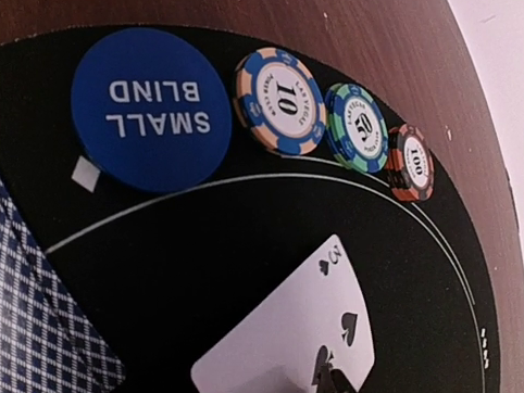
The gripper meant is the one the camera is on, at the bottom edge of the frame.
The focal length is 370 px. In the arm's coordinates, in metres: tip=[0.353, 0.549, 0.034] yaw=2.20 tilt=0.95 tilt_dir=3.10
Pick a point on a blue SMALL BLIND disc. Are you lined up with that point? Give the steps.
Blue SMALL BLIND disc: at (151, 111)
Spot straight below the gripper: (265, 384)
Offset right in the image ≈ -0.037 m
Offset up in the image ≈ 0.073 m
Image right, in the arm's axes = (cos(yaw), sin(yaw)) = (cos(2.20), sin(2.20)) = (-0.589, 0.808)
Image up, in the arm's axes = (-sin(yaw), cos(yaw)) = (-0.808, -0.589)
Move = offset right * image right + offset up * image up = -0.037 * (-0.589, 0.808) + 0.073 * (-0.808, -0.589) = (-0.037, -0.073) m
New position = tip + move = (0.353, 0.549) + (-0.037, -0.073) = (0.316, 0.476) m
Distance to move = sqrt((-0.037)^2 + (-0.073)^2) = 0.082 m
Lined up (within 0.02 m)? 0.082 >= 0.02, so no
